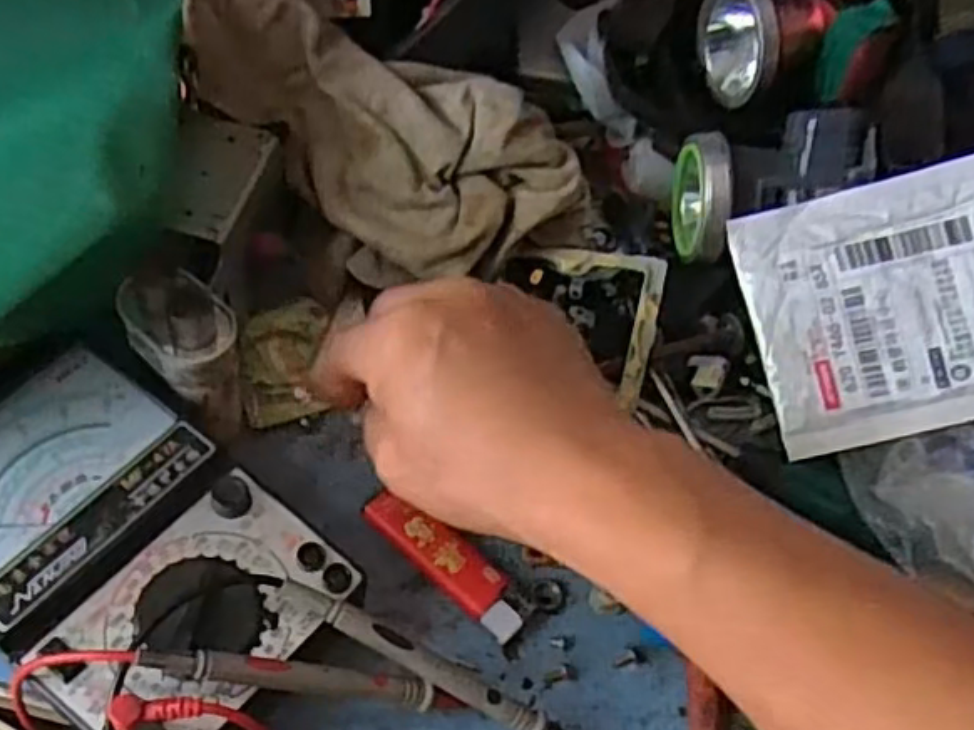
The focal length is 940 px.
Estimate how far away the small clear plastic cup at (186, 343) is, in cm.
39.3
